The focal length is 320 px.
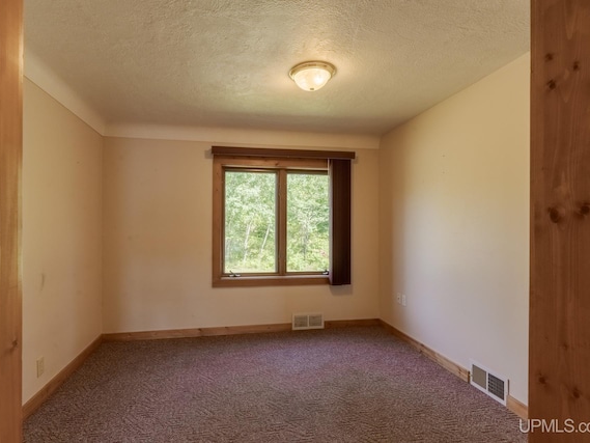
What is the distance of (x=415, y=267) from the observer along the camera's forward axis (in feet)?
10.8

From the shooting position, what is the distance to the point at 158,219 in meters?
3.48

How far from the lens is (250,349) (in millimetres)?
3186

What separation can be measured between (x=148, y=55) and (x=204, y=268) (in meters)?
2.24

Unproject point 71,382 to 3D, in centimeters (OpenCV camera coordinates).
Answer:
(-177, 127, 245)

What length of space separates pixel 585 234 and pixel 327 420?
1.90m

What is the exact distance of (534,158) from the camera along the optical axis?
0.77 metres

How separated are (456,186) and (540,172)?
83.8 inches

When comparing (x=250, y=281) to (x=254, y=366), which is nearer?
(x=254, y=366)

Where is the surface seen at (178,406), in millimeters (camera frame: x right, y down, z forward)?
(-802, 1269, 2158)

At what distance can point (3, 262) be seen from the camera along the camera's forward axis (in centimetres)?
54

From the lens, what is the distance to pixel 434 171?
2998 mm

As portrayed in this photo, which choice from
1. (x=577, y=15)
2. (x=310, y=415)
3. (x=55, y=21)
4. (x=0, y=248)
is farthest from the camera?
(x=310, y=415)

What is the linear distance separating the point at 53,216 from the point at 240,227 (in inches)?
72.7

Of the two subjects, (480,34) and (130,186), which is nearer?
(480,34)

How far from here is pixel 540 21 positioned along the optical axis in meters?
0.75

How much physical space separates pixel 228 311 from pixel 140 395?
56.0 inches

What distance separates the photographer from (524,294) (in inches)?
82.2

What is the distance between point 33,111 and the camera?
2109 mm

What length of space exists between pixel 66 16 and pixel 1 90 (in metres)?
1.57

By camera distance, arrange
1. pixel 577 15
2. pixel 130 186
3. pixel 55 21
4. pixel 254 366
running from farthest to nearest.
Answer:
pixel 130 186
pixel 254 366
pixel 55 21
pixel 577 15

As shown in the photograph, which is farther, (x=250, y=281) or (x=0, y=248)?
(x=250, y=281)

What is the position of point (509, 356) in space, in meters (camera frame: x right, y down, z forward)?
(1.45, 0.91, 2.22)
